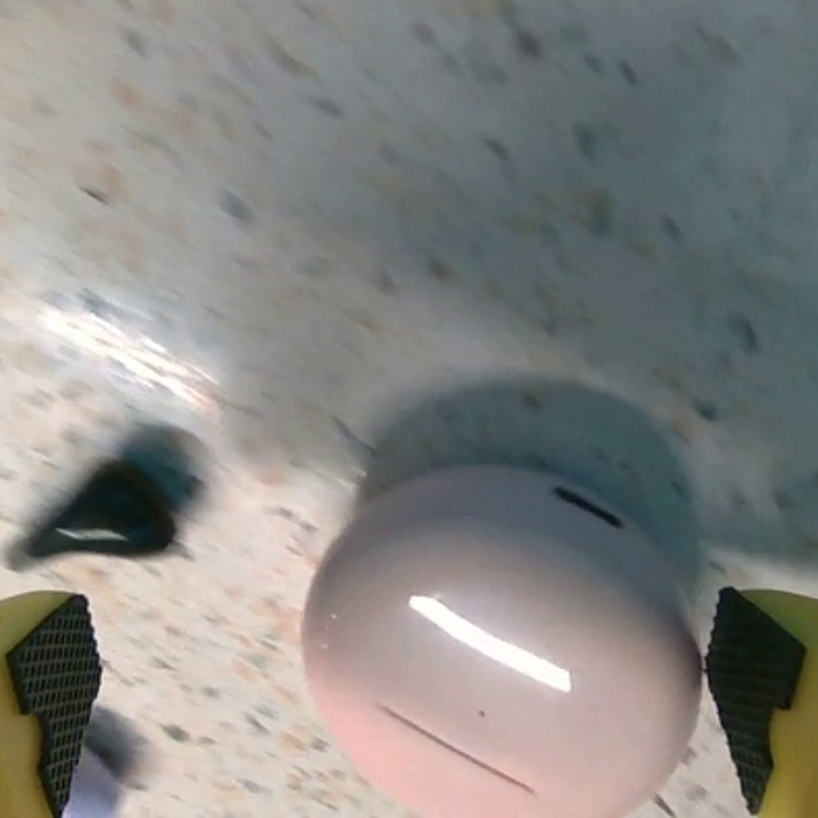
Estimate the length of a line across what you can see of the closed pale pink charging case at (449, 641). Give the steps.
Real size ≈ 4.8 cm
Edge pixels: (303, 641), (694, 641)
Size in the image = 694 - 303 = 391 px
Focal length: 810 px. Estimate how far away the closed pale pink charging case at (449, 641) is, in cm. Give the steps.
Depth = focal length * real size / size in the image = 810 * 4.8 / 391 = 9.9 cm
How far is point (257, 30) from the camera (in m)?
0.096
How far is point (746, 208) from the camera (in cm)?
9.0
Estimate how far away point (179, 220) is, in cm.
10.6
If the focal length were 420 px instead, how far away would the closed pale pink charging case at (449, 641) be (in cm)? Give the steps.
Depth = focal length * real size / size in the image = 420 * 4.8 / 391 = 5.2 cm
